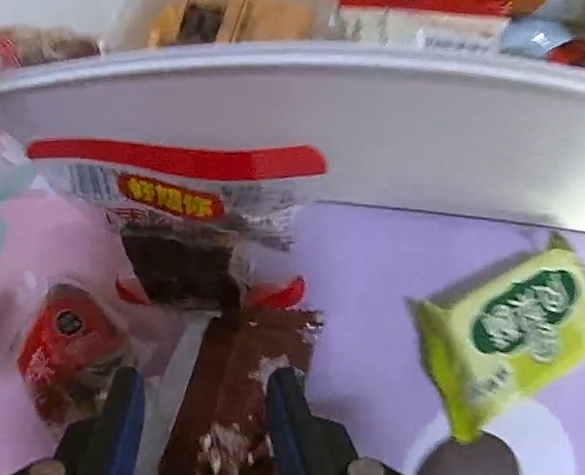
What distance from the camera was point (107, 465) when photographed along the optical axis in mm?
76

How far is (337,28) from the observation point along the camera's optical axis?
171 millimetres

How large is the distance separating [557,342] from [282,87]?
0.117 metres

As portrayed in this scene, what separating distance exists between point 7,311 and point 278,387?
0.154 meters

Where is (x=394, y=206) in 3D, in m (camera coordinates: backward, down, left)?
(-0.179, -0.012, -0.039)

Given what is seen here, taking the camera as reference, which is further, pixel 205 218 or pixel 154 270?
pixel 154 270

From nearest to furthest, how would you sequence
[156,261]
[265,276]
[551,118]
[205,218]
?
[551,118], [205,218], [156,261], [265,276]

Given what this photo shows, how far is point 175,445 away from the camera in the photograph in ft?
0.389

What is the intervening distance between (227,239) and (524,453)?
4.91 inches

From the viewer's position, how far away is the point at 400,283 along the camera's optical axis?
0.171 meters

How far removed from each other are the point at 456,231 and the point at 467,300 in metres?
0.038

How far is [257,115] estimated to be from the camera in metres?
0.135

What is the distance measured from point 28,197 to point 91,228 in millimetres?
51

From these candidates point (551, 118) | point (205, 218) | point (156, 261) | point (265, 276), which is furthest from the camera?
point (265, 276)

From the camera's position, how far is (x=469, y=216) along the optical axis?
0.178 m

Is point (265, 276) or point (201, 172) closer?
point (201, 172)

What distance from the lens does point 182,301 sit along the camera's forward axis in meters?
0.170

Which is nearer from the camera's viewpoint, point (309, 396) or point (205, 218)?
point (205, 218)

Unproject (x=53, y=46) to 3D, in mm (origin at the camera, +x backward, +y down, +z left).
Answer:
(-148, -72, 85)

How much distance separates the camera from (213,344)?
147 mm

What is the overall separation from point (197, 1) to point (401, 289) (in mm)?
132

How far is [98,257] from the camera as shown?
0.196m

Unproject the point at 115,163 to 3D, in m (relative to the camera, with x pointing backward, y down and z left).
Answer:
(-0.124, -0.021, 0.048)
